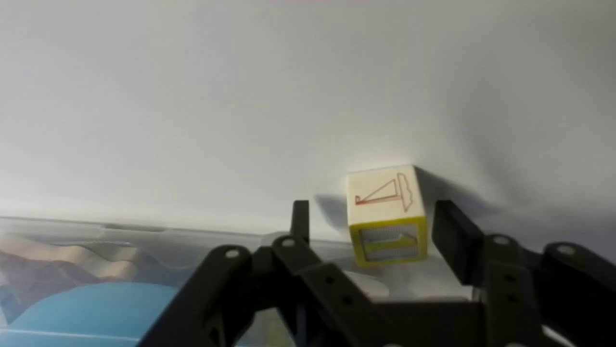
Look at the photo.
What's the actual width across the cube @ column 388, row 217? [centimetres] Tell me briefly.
The real width of the cube @ column 388, row 217 is roughly 3.1 centimetres.
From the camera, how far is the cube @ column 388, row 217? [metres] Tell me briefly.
The distance between the lens and the cube @ column 388, row 217 is 0.141 metres.
